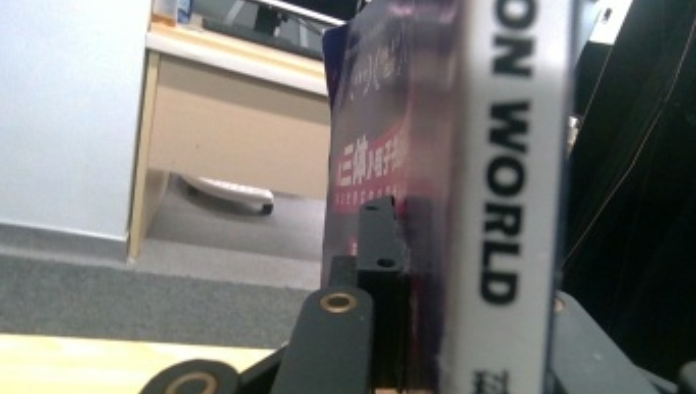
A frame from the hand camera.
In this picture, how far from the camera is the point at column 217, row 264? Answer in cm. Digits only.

155.5

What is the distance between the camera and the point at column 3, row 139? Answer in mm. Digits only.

1231

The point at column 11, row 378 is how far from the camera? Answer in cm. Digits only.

32.4

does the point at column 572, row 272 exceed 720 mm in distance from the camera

Yes.

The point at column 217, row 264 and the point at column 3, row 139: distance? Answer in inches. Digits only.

27.3

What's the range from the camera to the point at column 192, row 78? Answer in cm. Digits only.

127.9

